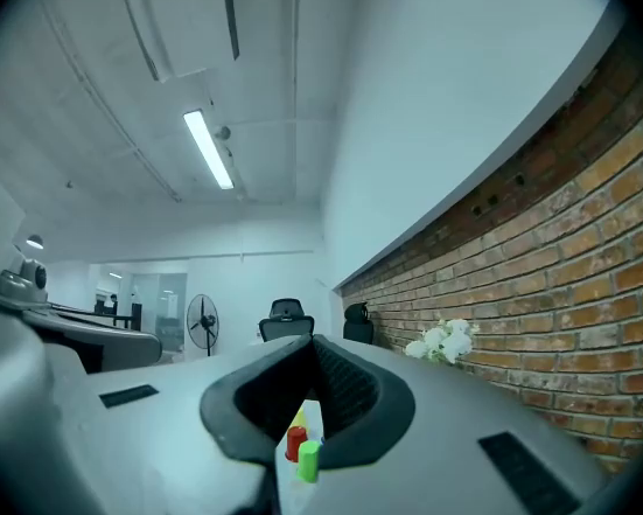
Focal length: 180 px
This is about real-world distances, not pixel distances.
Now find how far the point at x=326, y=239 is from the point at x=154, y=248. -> ~132.7 in
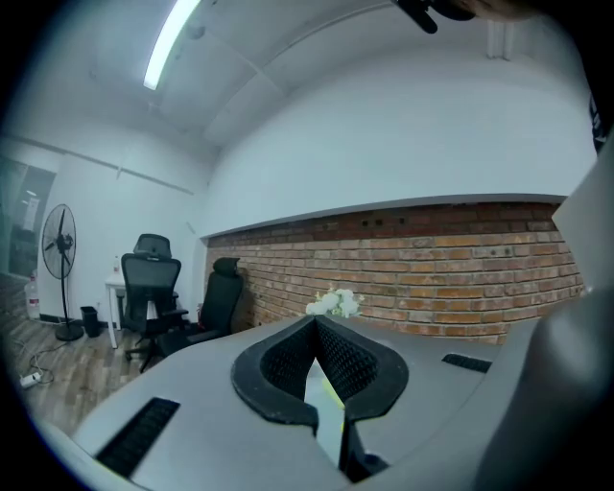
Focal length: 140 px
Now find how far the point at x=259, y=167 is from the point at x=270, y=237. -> ~26.6 in
